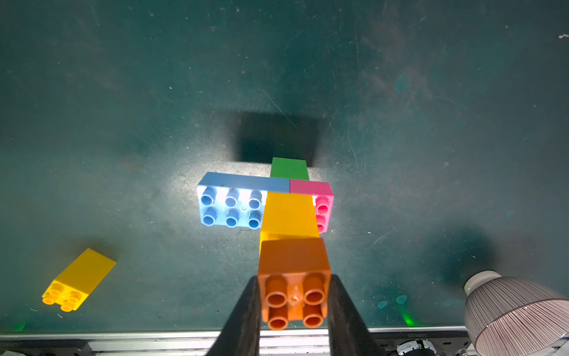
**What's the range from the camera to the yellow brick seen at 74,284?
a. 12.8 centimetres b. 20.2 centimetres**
b. 20.2 centimetres

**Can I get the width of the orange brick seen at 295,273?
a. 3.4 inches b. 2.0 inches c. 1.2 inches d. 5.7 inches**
c. 1.2 inches

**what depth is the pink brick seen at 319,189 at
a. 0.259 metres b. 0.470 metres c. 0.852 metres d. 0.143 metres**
d. 0.143 metres

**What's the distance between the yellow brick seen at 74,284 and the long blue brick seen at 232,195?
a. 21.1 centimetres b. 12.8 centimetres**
a. 21.1 centimetres

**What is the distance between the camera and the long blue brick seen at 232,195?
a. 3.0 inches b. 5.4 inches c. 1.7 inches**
b. 5.4 inches

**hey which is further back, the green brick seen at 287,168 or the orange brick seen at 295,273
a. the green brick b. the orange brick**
a. the green brick

